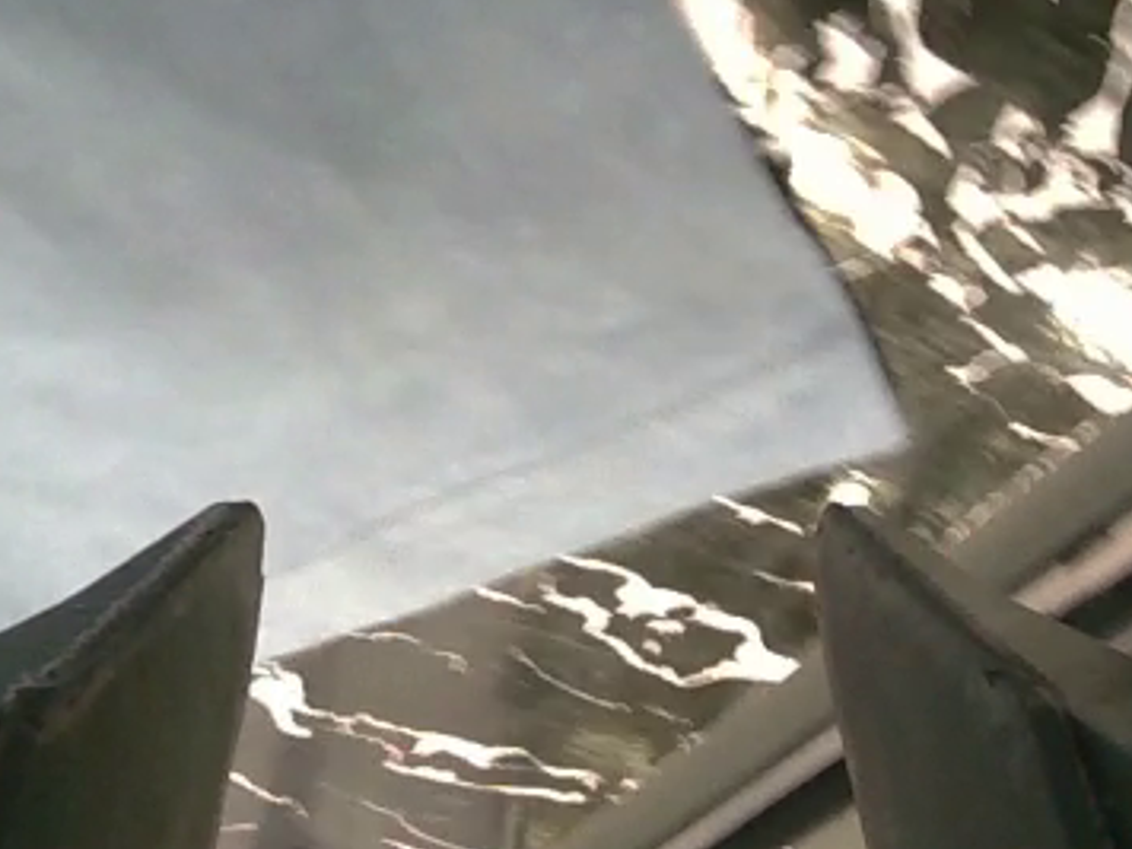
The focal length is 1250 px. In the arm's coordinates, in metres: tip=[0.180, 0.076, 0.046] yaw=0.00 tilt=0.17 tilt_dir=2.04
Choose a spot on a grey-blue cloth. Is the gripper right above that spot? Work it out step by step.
Grey-blue cloth: at (116, 90)
Where the gripper would land: (558, 324)
Error right in the picture ≈ -0.056 m
Error up in the picture ≈ 0.038 m
Picture right, in the arm's axes = (cos(yaw), sin(yaw)) = (cos(0.00), sin(0.00)) = (1.000, 0.000)
Picture up, in the arm's axes = (-sin(yaw), cos(yaw)) = (0.000, 1.000)
Move = error right × picture right + error up × picture up = -0.056 × (1.000, 0.000) + 0.038 × (0.000, 1.000) = (-0.056, 0.038) m
Goal = tip + move = (0.180, 0.076) + (-0.056, 0.038) = (0.124, 0.114) m
Distance to move = √((-0.056)² + 0.038²) = 0.068 m
Lined up (within 0.02 m)? 0.068 ≥ 0.02, so no
